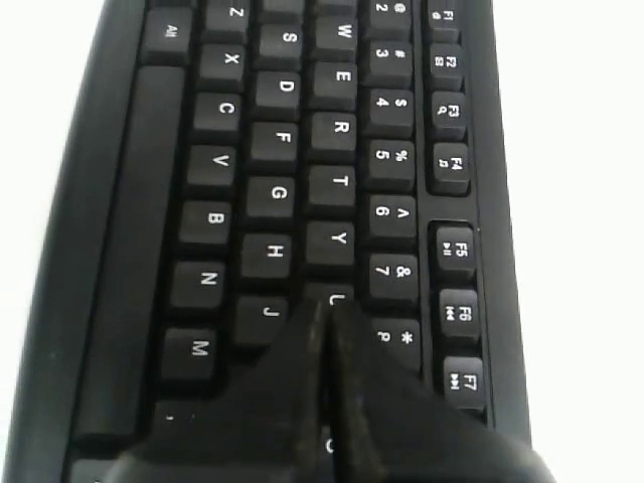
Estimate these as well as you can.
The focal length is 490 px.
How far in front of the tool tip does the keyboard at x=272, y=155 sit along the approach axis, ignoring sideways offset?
Still 5.3 centimeters.

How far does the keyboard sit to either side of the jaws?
1.7 centimeters left, more or less.

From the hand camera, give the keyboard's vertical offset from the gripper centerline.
Go 3.8 centimeters up.

